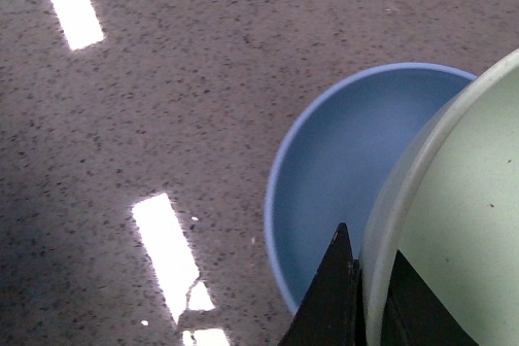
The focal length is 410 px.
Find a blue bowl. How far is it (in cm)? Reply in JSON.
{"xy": [339, 152], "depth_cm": 20.2}
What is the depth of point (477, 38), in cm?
25.9
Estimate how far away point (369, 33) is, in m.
0.252
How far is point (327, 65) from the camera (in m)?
0.242
